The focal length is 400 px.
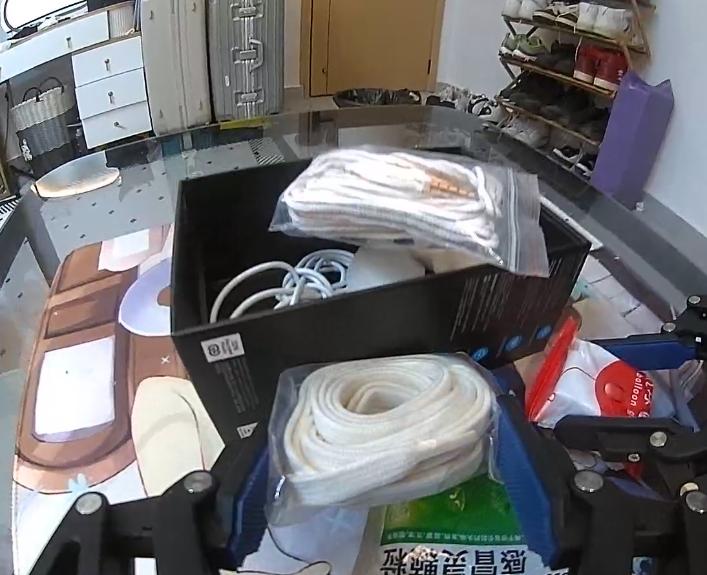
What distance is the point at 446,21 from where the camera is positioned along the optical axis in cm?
214.9

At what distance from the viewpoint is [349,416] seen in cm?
10.6

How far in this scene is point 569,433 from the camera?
0.464 ft

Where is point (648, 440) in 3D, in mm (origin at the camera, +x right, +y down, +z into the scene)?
(111, 58, 112)

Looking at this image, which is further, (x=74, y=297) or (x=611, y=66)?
(x=611, y=66)

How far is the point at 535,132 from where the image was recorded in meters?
1.62

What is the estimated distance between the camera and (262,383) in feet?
0.45

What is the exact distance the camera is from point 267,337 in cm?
12.4

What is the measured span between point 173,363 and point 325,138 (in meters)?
0.40

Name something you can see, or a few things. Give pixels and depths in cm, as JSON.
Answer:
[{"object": "black box", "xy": [333, 323], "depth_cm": 13.1}]

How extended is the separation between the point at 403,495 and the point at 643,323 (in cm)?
23.1

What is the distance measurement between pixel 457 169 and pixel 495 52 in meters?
2.27

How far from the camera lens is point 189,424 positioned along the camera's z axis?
16.8 centimetres

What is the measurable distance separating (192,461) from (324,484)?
0.315 feet

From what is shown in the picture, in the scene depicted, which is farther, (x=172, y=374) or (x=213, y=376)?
(x=172, y=374)

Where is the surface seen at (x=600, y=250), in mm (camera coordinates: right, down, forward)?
(208, -33, 290)

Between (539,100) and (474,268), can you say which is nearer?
(474,268)

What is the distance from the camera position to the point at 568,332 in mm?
174
